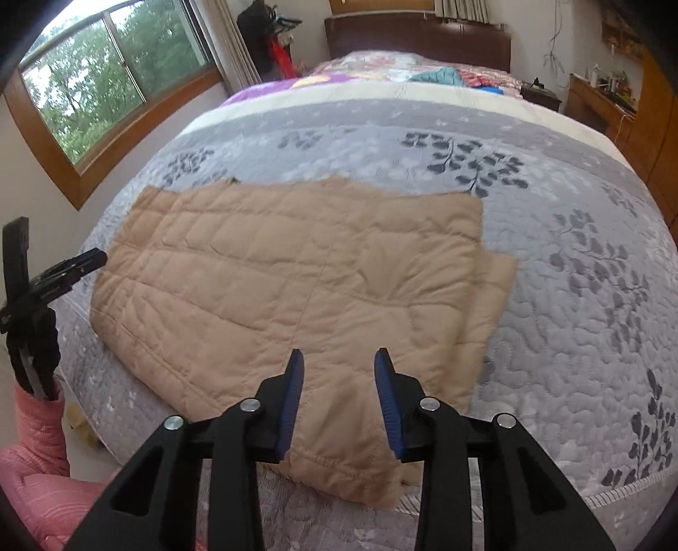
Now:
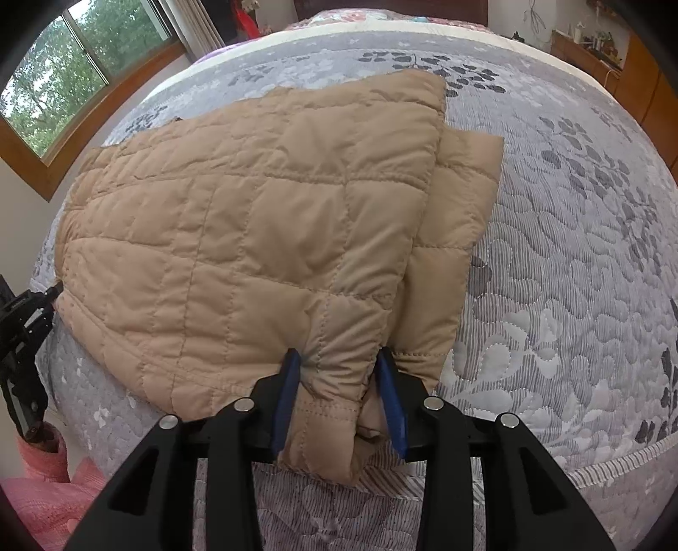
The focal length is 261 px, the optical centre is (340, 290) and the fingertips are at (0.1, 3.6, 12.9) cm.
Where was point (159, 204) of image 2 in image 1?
[251, 293]
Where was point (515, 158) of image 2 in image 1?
[527, 265]
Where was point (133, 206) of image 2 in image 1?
[220, 283]
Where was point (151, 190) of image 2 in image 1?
[239, 275]
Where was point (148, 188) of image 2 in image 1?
[235, 271]
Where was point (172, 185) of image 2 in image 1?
[263, 279]
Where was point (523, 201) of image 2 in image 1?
[527, 308]
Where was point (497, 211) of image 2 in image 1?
[506, 317]
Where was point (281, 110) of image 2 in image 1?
[353, 223]
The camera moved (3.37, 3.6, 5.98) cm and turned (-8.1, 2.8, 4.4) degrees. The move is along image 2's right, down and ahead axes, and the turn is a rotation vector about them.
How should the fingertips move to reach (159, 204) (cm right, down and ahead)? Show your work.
Same point in image 1: (251, 293)
Lens distortion: too large to triangulate
Depth by eye ≈ 13.7 cm
Right of the camera ≈ -12.2 cm
Down from the camera ≈ -5.7 cm
From the fingertips = (right, down, depth) − fingertips = (-12.2, -5.7, 13.7) − (0.1, 3.6, 12.9) = (-12.3, -9.3, 0.8) cm
Between the fingers? no
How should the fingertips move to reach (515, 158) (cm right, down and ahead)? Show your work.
Same point in image 1: (527, 265)
Lens distortion: too large to triangulate
Depth by eye ≈ 15.1 cm
Right of the camera ≈ 13.6 cm
Down from the camera ≈ -10.3 cm
From the fingertips = (right, down, depth) − fingertips = (13.6, -10.3, 15.1) − (0.1, 3.6, 12.9) = (13.5, -13.9, 2.2) cm
Between the fingers? no
